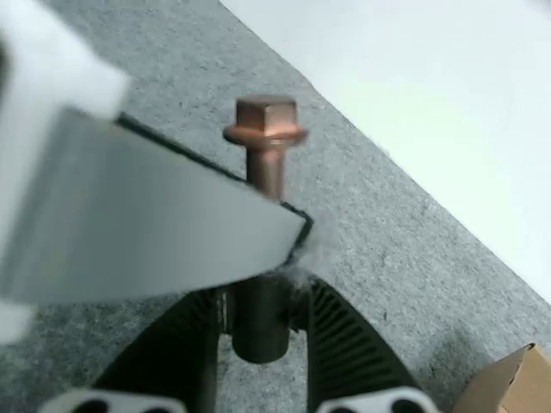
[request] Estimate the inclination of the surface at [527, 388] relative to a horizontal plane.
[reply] 89 degrees
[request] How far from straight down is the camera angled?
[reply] 52 degrees
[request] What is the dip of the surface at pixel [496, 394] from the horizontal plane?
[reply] 89 degrees
